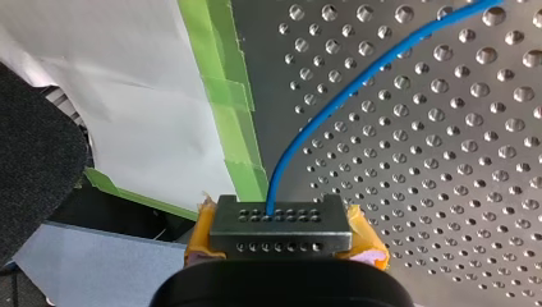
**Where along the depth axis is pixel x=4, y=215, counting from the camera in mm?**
About 437 millimetres

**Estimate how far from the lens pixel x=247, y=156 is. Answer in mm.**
About 345 millimetres

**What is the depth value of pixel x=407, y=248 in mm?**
About 330 millimetres

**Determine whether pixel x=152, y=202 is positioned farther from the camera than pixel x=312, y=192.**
Yep

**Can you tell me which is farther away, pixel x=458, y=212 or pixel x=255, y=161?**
Pixel x=255, y=161

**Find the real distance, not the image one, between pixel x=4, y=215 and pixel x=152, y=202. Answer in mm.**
About 171 millimetres

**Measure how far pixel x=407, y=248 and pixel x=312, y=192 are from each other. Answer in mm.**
About 93 millimetres

